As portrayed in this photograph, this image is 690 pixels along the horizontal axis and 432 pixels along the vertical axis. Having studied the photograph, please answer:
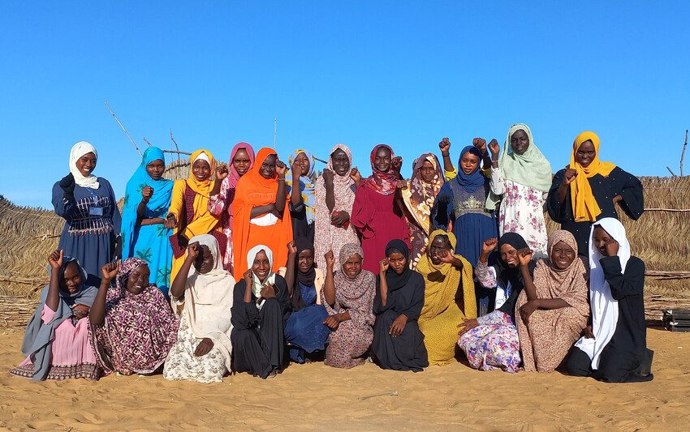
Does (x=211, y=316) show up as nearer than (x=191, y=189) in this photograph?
Yes

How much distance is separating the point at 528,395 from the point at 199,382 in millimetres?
2764

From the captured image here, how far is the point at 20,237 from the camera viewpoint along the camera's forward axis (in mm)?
10195

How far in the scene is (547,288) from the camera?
219 inches

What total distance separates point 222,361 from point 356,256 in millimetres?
1604

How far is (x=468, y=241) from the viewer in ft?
21.0

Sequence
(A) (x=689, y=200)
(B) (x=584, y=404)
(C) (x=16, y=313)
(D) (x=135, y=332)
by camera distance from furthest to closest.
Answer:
(A) (x=689, y=200) → (C) (x=16, y=313) → (D) (x=135, y=332) → (B) (x=584, y=404)

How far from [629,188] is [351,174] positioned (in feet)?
9.72

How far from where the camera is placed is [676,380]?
520 cm

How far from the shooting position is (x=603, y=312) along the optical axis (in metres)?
5.27

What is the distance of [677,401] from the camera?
4496mm

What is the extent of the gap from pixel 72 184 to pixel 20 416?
2393 mm

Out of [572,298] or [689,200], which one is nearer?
[572,298]

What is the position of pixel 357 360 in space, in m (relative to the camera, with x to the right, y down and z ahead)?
(0.12, 1.41, 5.83)

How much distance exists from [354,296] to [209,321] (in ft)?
4.55

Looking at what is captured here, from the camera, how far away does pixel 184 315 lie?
18.2 feet

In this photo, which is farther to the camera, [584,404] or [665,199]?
[665,199]

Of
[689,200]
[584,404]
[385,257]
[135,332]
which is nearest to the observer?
[584,404]

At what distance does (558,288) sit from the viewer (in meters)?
5.57

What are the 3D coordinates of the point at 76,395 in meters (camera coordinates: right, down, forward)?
(-2.10, 1.41, 4.69)

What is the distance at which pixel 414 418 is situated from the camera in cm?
419

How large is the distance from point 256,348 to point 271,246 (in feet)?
4.43

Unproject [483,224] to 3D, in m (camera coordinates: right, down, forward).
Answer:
(1.49, 0.09, 6.42)
